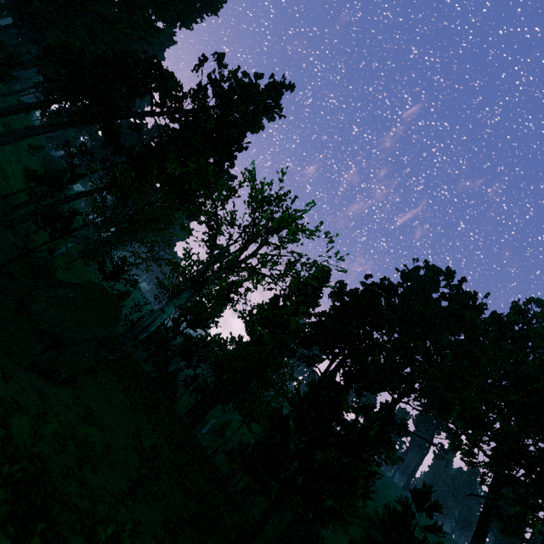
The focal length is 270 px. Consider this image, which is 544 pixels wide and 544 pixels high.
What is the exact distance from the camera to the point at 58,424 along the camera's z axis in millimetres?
11750

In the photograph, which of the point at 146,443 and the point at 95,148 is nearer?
the point at 146,443

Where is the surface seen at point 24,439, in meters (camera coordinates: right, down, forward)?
(-8.71, 5.90, 9.56)

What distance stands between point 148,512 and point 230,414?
2306 inches

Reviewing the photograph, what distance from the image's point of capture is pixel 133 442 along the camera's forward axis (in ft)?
51.5

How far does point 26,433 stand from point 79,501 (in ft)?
10.1

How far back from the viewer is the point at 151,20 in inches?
2408

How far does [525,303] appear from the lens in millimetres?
53406

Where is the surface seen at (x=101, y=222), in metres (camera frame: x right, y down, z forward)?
(-39.49, -11.52, 63.03)

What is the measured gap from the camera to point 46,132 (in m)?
28.8

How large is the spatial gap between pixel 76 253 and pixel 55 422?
5542cm

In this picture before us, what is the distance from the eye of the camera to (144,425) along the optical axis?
57.1 ft

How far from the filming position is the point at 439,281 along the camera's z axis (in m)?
56.9

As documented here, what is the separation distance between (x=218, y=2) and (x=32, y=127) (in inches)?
2790

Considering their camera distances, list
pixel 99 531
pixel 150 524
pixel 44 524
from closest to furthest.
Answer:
pixel 44 524 → pixel 99 531 → pixel 150 524

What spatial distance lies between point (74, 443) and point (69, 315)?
22.9 feet

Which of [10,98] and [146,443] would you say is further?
[10,98]

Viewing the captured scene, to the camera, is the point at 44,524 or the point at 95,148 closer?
the point at 44,524

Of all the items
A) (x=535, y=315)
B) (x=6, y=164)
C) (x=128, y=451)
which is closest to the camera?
(x=128, y=451)

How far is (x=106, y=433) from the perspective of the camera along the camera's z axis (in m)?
14.5

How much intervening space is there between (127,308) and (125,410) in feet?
227

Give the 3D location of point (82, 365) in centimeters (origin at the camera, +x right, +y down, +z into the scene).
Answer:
(-1066, 525, 1534)

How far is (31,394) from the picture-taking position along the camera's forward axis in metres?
11.7
